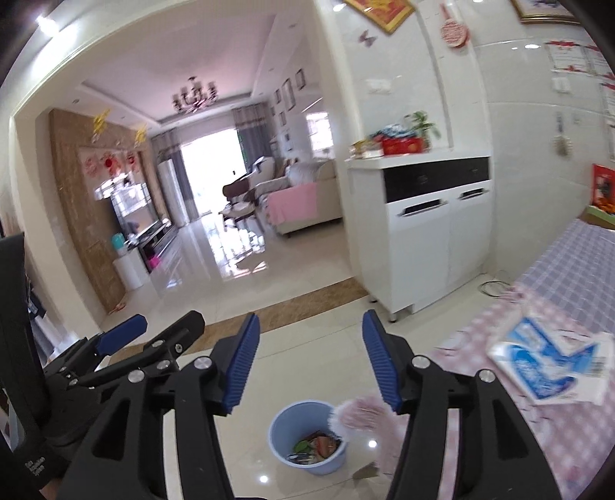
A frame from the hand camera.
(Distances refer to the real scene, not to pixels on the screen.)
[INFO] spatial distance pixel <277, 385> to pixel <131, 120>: 4.67 m
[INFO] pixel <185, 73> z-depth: 2.30 m
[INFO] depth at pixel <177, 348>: 0.12 m
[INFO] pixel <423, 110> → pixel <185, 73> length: 3.27 m
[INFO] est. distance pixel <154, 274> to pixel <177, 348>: 3.22 m
